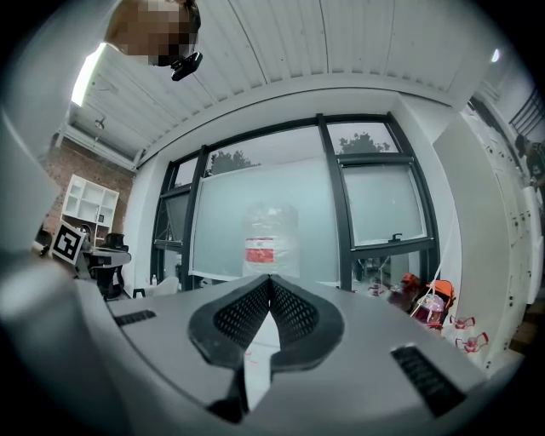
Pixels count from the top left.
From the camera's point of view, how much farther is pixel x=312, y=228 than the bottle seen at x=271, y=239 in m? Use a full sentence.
The camera's distance to pixel x=312, y=228 is greater than its distance to the bottle seen at x=271, y=239 by 0.57 m.
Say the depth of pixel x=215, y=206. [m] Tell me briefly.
The image puts pixel x=215, y=206 at a depth of 1.45 m.
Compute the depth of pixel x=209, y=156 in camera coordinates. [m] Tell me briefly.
Pixel x=209, y=156 lies at roughly 1.77 m from the camera.
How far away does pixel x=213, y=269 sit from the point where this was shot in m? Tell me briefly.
From the lens, pixel x=213, y=269 is about 1.28 m away.
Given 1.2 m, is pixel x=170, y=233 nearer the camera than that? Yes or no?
no
